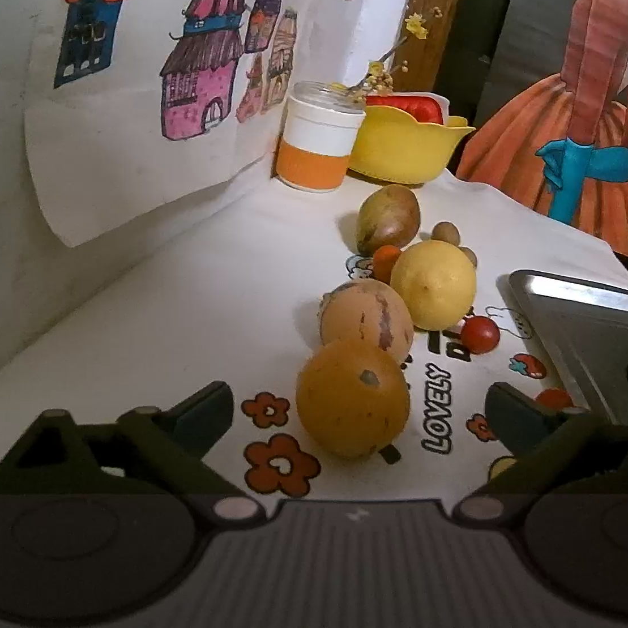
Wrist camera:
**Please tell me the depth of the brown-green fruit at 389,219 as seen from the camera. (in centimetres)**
33.1 cm

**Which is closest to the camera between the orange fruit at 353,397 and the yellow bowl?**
the orange fruit

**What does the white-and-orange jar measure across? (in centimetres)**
7.9 cm

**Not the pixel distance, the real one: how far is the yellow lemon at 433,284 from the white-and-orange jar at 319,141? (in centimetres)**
24.1 cm

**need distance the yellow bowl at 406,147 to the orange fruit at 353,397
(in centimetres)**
39.1 cm

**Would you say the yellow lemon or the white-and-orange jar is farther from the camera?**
the white-and-orange jar

